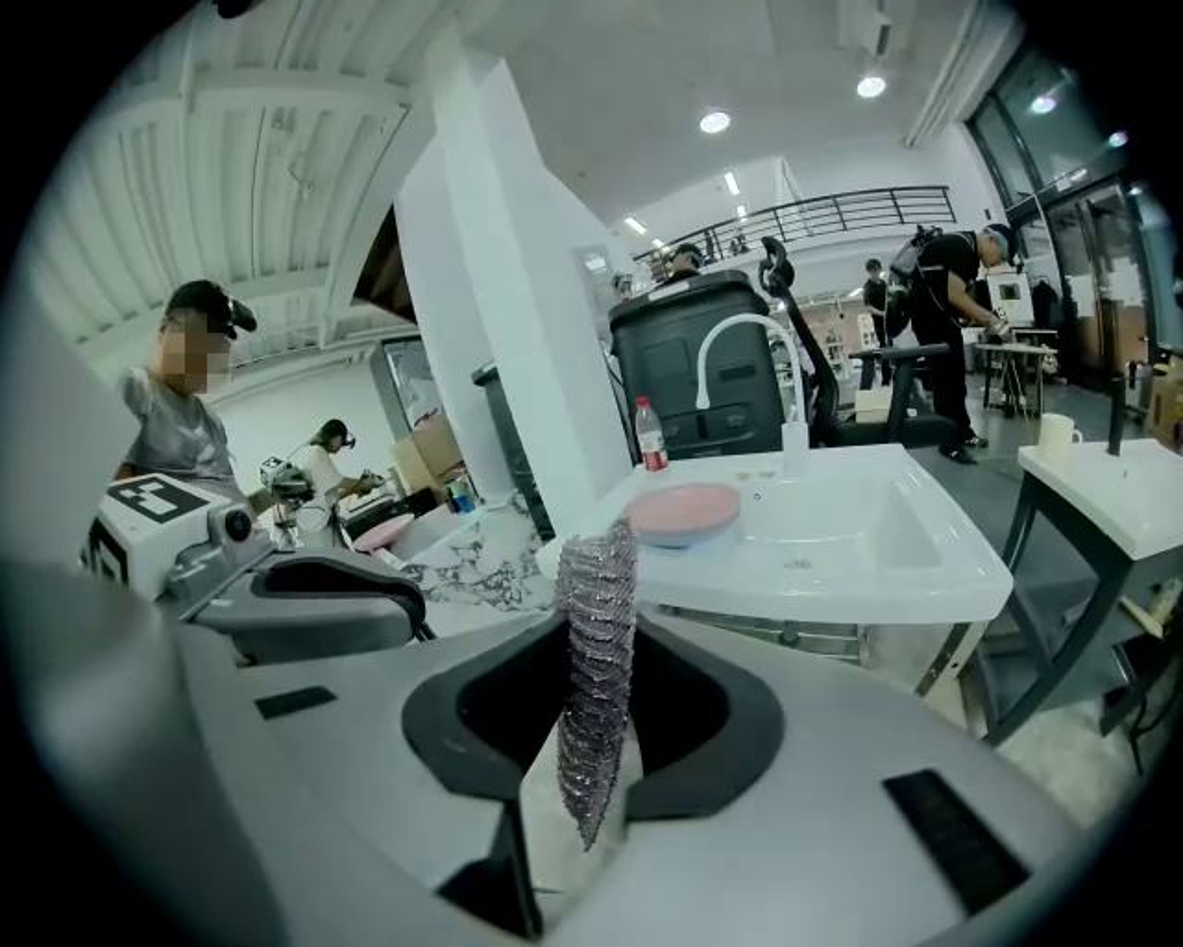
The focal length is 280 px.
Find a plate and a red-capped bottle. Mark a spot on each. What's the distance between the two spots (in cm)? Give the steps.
Plate: at (684, 511), depth ≈ 61.2 cm
Red-capped bottle: at (649, 435), depth ≈ 71.3 cm
Difference across the image ≈ 19.5 cm
Depth difference = 71.3 - 61.2 = 10.1 cm
Total distance = sqrt(difference across the image^2 + depth difference^2) = sqrt(19.5^2 + 10.1^2) = 22.0 cm
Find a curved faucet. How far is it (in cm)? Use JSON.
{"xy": [797, 437], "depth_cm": 52.5}
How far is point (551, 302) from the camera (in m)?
0.653
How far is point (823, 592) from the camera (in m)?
0.261
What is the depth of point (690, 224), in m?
4.814
